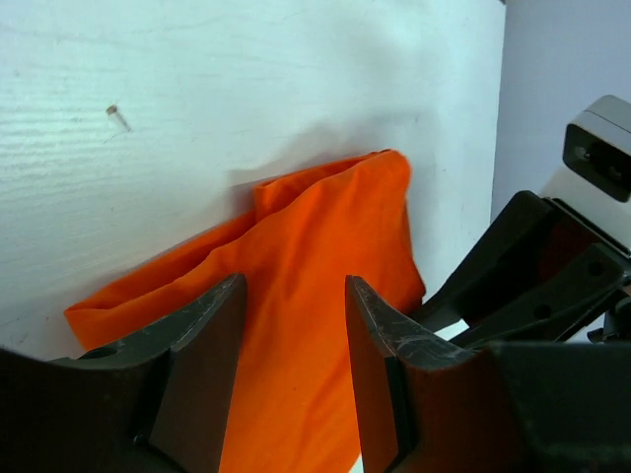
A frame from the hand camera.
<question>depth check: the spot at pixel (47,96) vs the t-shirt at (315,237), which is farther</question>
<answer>the t-shirt at (315,237)</answer>
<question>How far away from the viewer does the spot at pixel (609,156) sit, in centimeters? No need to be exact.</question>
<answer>20 cm</answer>
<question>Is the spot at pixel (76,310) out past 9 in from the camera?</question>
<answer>no</answer>
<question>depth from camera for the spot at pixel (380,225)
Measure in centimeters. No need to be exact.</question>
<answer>22 cm</answer>
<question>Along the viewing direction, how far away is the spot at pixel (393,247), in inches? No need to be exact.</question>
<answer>9 in</answer>
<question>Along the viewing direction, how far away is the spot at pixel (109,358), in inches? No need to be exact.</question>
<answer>3 in</answer>
